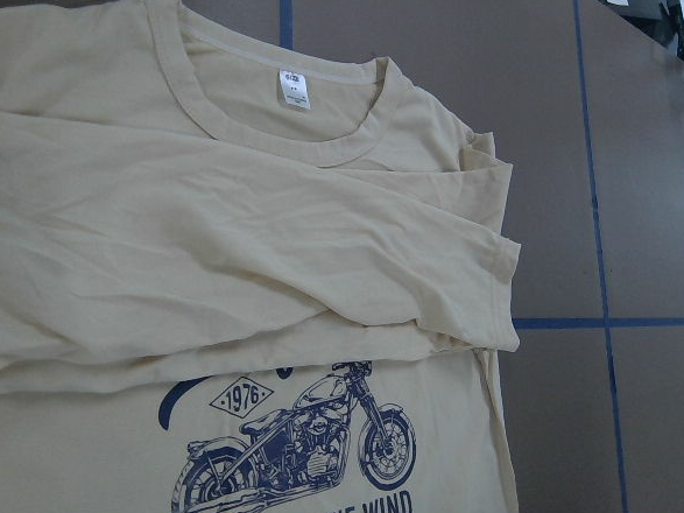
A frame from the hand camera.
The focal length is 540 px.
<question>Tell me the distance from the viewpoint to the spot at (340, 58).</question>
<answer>Approximately 15.5 in</answer>
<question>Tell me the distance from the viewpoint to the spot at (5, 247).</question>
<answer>Approximately 9.6 in</answer>
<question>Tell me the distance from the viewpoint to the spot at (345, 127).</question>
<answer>Approximately 15.2 in</answer>
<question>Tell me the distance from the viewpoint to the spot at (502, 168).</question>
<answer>Approximately 17.6 in</answer>
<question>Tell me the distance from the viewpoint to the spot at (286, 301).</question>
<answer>Approximately 12.9 in</answer>
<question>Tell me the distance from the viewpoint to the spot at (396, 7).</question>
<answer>Approximately 17.4 in</answer>
